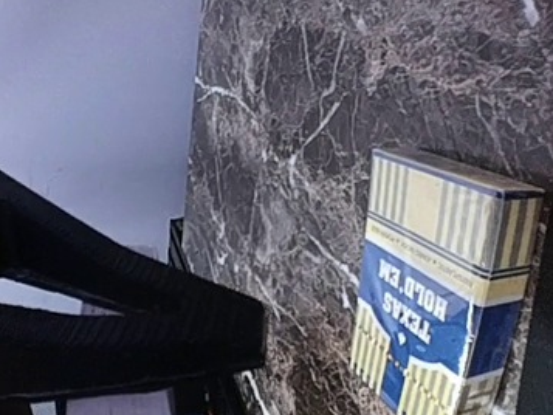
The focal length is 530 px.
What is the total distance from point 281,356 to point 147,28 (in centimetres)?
33.9

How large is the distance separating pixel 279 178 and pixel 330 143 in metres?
0.065

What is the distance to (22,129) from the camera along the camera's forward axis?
0.489 m

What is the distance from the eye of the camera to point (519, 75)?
5.81 inches

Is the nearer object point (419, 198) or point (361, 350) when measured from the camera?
point (419, 198)

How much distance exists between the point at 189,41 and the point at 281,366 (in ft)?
1.099

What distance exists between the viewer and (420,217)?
168 millimetres

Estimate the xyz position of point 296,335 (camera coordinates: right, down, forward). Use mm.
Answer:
(13, 75, 308)

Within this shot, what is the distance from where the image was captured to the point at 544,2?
0.441 feet

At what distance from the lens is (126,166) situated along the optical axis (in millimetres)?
554

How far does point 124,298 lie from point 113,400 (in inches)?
0.96

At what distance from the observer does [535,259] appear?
0.483 feet

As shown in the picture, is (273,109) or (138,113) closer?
(273,109)

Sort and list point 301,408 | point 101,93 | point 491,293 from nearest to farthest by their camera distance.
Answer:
point 491,293
point 301,408
point 101,93

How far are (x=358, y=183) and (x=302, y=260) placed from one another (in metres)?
0.074

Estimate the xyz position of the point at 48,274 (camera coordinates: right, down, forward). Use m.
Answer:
(-0.047, 0.014, 0.103)

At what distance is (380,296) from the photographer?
0.192 m

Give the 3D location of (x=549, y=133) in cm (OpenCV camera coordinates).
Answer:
(7.9, -2.1, 14.0)

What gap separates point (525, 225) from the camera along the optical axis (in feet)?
0.466

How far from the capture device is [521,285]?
5.84 inches

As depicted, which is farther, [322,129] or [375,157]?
[322,129]

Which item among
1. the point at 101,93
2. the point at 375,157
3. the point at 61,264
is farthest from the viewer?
the point at 101,93

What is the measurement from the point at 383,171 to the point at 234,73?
0.744 ft
